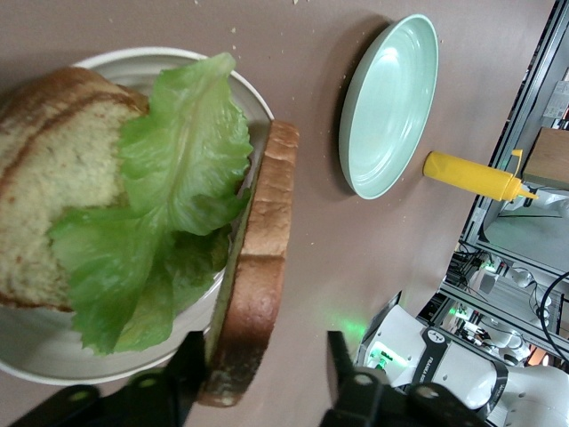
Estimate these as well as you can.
Query: Give the lateral move that would center the gripper on the blue plate at column 389, row 93. Answer in inches. Return JSON. Count left as positive.
Result: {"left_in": -5.0}
Query: Point the gripper at the blue plate at column 389, row 93: going by the camera picture, up or down? Return JSON.
Result: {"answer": "up"}
Query: What's the planar correction from the current tool axis to the bread slice at column 62, row 120 (inches)? Return JSON. Use signs: + is left and down.
Result: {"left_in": 2.8, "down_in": -3.9}
Query: Given the gripper's current pointing direction, how far ahead of the fingertips is the blue plate at column 389, row 93 (inches)? Return JSON.
Result: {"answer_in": 9.8}
